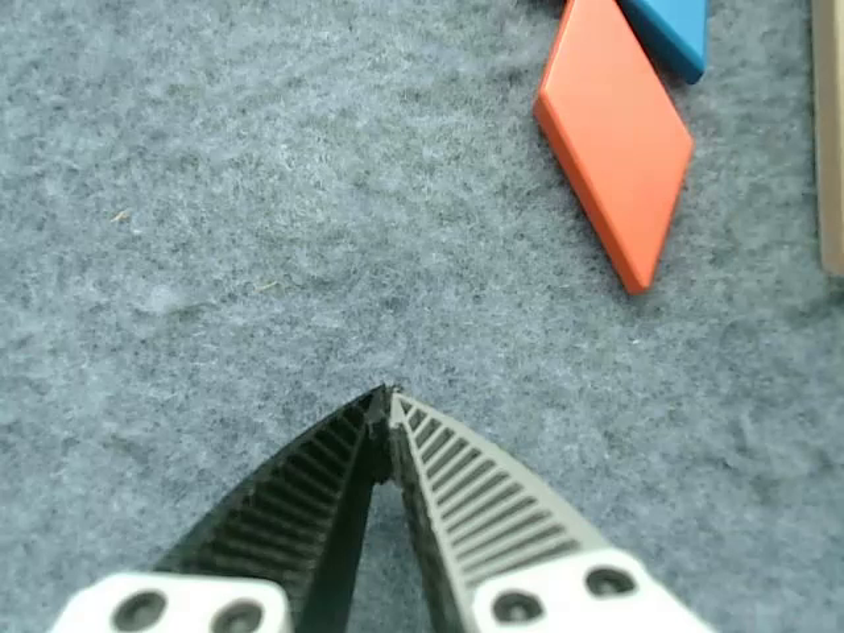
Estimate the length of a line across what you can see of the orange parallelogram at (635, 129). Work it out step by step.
Actual size ≈ 2.7 cm
Edge pixels: (562, 168), (676, 108)
Apparent size = √((676 - 562)² + (168 - 108)²) = 129 px
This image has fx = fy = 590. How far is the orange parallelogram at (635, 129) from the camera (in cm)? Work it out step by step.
Distance = focal length × actual size / apparent size = 590 × 2.7 / 129 = 12.3 cm
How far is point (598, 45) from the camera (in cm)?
12.9
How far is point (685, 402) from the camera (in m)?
0.129
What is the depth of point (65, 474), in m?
0.140
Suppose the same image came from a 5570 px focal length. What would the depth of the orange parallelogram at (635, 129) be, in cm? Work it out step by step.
Distance = focal length × actual size / apparent size = 5570 × 2.7 / 129 = 116.6 cm
